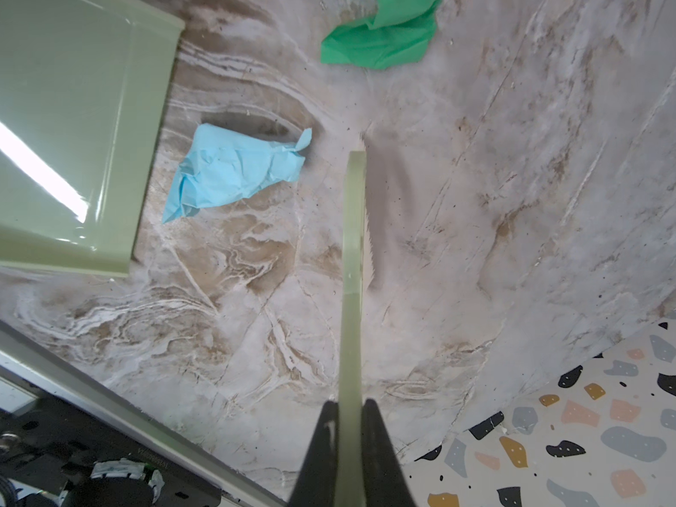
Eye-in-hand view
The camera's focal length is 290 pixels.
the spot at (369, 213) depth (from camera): 8.1 inches.
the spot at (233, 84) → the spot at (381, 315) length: 7.5 inches.
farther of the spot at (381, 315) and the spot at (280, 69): The spot at (381, 315).
